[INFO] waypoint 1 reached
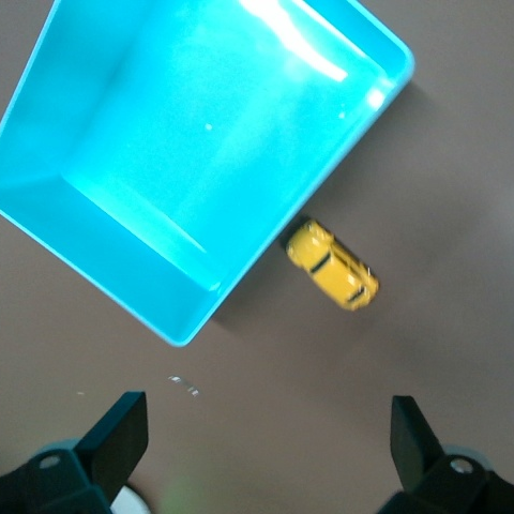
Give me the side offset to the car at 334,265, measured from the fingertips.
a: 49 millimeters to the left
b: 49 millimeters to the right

b

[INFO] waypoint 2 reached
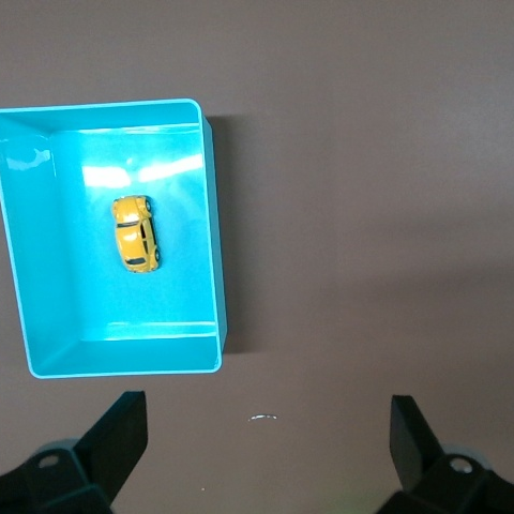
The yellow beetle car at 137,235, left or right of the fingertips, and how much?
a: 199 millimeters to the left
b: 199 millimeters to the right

a

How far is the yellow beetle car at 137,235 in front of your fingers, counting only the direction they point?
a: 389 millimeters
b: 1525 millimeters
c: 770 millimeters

a

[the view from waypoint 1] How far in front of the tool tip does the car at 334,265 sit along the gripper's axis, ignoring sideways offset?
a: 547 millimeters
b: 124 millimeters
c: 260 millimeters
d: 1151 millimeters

c

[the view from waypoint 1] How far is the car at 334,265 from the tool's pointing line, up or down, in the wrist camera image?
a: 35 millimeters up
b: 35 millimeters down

a

